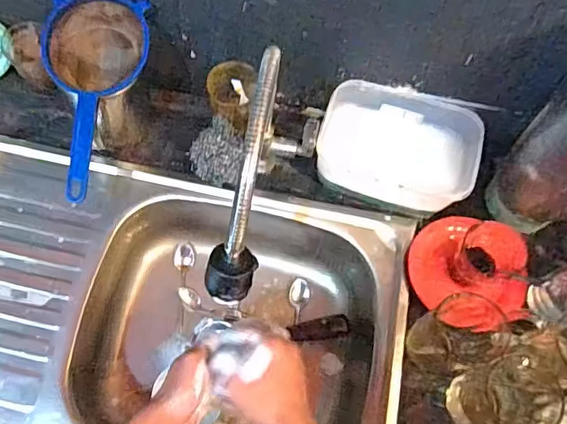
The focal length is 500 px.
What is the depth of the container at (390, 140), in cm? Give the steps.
Edge pixels: (319, 129), (479, 170)
Physical span: about 22.3 cm
Apparent span = sqrt((479 - 319)^2 + (170 - 129)^2) = 165 px
Depth = focal length * physical span / apparent span = 500 * 22.3 / 165 = 67.6 cm
